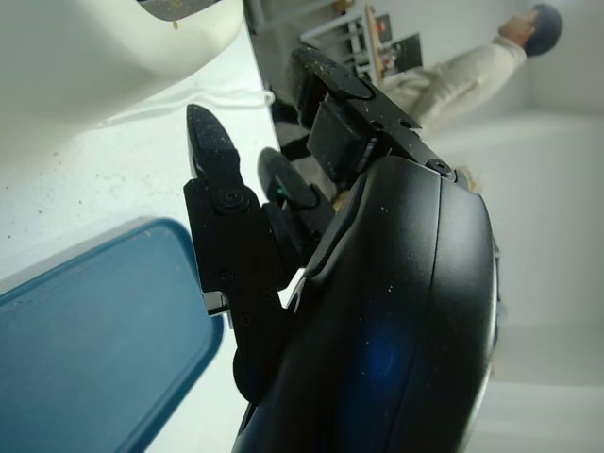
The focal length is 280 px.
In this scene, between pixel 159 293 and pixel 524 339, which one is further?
pixel 524 339

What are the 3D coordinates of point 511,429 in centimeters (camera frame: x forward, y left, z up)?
(259.7, -208.4, -197.1)

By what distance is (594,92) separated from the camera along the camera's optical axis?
2.711 m

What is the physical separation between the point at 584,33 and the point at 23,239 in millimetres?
4277

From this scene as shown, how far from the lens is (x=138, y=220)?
0.261 meters

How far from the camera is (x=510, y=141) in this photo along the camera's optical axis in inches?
115.66

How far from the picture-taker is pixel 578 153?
107.42 inches

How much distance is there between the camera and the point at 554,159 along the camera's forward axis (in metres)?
2.818

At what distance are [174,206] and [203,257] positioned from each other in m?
0.245

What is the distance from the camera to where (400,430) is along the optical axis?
51mm

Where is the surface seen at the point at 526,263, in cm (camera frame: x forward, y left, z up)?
(310.8, -259.6, -46.9)

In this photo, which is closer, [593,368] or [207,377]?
[207,377]

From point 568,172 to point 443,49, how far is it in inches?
73.59

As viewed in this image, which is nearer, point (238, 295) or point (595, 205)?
point (238, 295)

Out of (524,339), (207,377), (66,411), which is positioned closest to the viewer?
(66,411)

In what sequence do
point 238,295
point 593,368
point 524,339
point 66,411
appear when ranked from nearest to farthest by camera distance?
point 238,295, point 66,411, point 593,368, point 524,339

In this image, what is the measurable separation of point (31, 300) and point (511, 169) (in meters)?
3.786

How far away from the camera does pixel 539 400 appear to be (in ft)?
8.806

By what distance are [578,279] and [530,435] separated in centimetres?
166.7

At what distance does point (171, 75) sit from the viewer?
0.110 m

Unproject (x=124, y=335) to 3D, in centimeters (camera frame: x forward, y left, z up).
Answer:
(23.5, 14.0, -9.5)

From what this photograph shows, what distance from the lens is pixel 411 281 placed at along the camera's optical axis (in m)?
0.062

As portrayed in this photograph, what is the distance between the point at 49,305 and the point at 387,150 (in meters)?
0.233
